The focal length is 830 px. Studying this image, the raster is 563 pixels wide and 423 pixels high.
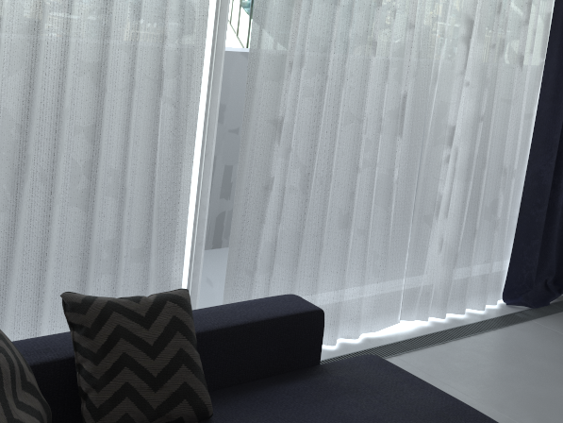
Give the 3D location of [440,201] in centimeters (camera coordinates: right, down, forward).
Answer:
(79, -5, 420)

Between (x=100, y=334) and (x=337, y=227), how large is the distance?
168 centimetres

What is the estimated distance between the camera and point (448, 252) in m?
4.42

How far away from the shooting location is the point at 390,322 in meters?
4.25

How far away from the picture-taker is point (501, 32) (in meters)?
4.25

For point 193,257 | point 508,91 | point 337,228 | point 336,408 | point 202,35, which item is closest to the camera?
point 336,408

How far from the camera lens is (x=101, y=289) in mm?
3201

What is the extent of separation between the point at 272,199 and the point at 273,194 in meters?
0.03

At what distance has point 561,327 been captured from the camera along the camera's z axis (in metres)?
4.62

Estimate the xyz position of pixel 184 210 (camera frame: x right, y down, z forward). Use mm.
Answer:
(-385, -7, 3326)

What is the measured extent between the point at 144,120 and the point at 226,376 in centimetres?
97

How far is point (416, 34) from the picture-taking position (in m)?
3.84

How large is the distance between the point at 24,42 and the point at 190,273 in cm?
125

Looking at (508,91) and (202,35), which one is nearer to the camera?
(202,35)

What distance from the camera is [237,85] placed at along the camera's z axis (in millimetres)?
3538

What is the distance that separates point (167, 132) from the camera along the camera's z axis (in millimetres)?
3196

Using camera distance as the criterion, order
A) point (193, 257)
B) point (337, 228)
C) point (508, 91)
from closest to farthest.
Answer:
point (193, 257), point (337, 228), point (508, 91)

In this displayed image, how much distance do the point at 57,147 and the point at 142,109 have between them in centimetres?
37

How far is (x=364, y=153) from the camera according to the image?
3.87m

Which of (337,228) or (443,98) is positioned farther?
(443,98)

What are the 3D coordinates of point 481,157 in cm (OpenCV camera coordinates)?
(105, -29, 440)

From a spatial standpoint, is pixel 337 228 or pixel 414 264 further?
pixel 414 264

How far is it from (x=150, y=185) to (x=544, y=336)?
2.37 m
